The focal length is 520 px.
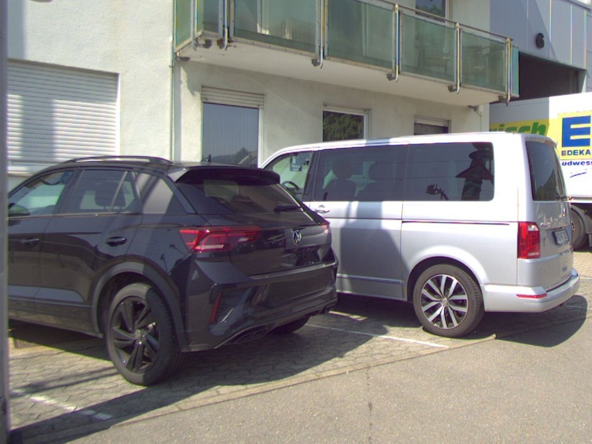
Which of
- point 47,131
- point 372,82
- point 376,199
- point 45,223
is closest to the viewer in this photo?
point 45,223

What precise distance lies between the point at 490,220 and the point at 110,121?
17.8 feet

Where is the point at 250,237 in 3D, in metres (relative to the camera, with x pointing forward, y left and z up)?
(3.84, 0.32, -0.10)

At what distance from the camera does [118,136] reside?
7654mm

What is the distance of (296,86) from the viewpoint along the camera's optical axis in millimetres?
8972

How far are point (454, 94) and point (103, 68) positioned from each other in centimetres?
640

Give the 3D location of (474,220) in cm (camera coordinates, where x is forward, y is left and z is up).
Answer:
(470, -166, 1)

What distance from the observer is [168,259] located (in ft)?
11.7

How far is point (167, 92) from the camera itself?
7908 mm

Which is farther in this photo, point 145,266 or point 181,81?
point 181,81

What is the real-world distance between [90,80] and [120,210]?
4.12m

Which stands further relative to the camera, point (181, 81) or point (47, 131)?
point (181, 81)

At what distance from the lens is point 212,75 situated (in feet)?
27.0

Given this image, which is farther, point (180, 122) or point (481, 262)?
point (180, 122)

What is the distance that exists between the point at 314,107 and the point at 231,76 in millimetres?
1572

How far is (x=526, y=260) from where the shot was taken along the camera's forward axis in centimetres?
440

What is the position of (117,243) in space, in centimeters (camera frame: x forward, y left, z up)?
(385, 122, -14)

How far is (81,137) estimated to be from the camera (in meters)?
7.50

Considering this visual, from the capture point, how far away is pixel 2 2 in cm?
280

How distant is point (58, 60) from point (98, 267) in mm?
4308

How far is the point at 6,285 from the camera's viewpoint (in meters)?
4.66

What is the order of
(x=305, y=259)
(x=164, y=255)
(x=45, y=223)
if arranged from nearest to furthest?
(x=164, y=255), (x=305, y=259), (x=45, y=223)

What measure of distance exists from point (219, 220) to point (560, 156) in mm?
3696
